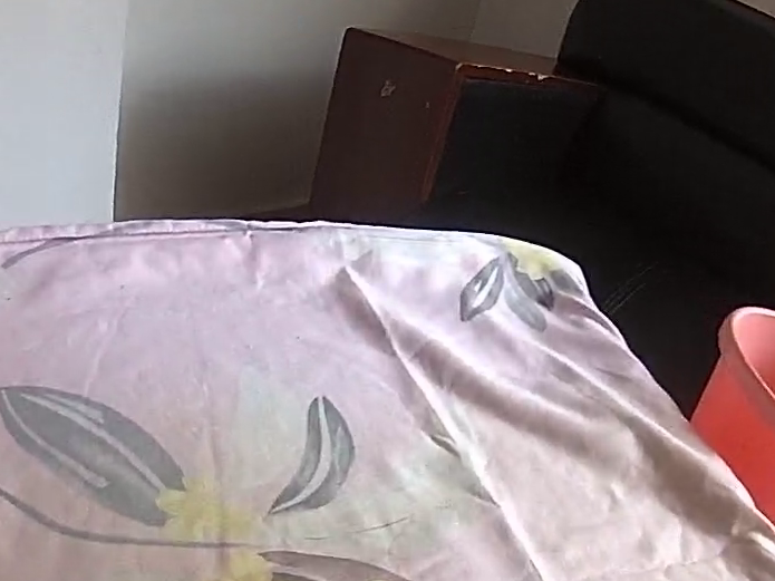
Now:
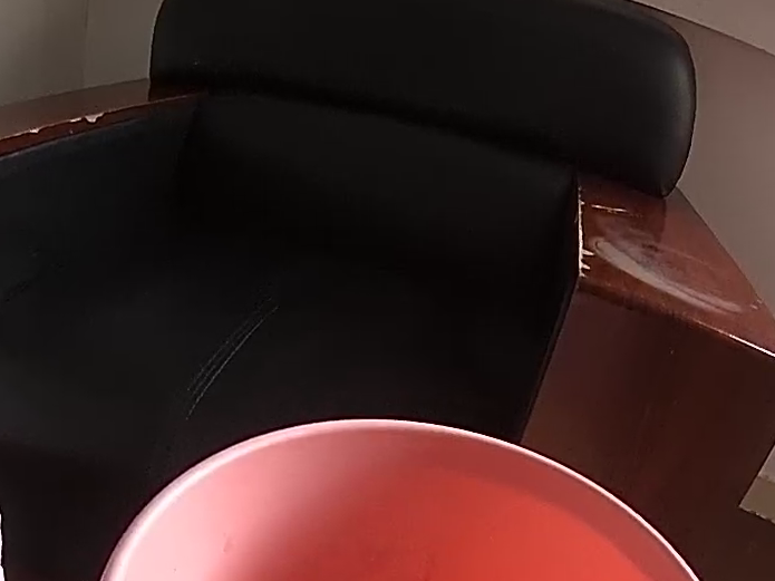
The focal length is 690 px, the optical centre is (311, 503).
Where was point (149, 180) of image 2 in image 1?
[557, 141]
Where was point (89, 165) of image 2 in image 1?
[528, 112]
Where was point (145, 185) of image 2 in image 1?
[553, 144]
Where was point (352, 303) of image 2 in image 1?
[706, 290]
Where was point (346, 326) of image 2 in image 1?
[704, 303]
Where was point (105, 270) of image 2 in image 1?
[521, 198]
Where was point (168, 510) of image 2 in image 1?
[741, 319]
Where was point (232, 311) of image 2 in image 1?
[625, 262]
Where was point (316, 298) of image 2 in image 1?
[680, 276]
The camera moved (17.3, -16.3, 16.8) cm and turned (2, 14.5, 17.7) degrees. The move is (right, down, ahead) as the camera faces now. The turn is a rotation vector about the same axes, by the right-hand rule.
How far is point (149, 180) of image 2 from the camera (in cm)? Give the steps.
Match in image 1: (557, 141)
Lens distortion: too large to triangulate
Depth ≈ 82.5 cm
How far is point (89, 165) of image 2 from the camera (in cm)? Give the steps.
Match in image 1: (528, 112)
Lens distortion: too large to triangulate
Depth ≈ 70.3 cm
